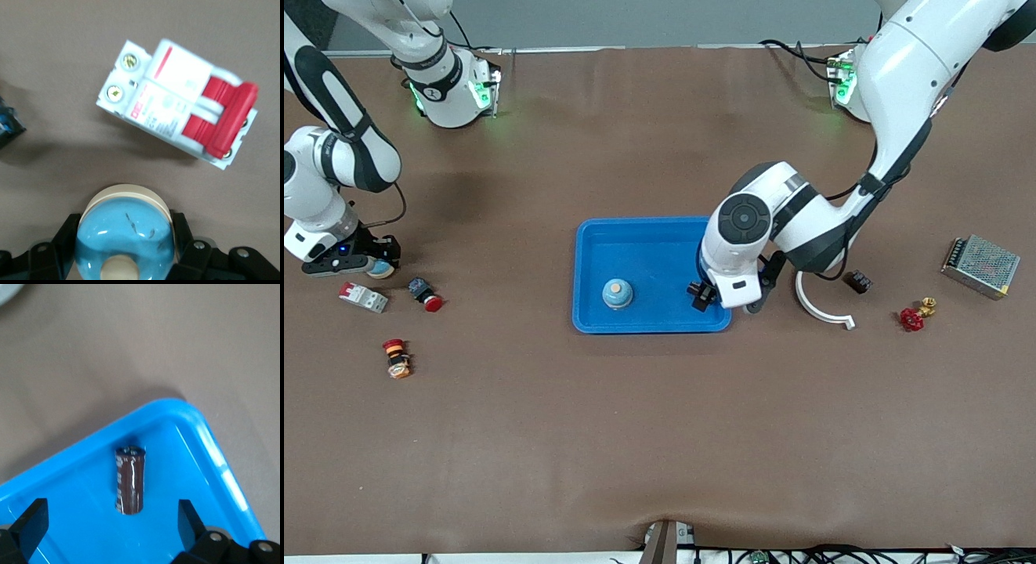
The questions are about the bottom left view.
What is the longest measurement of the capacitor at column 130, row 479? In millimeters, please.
I make the capacitor at column 130, row 479 about 68 mm.
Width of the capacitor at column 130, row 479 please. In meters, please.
Something like 0.026 m.
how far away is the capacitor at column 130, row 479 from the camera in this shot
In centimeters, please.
21.1 cm or so.
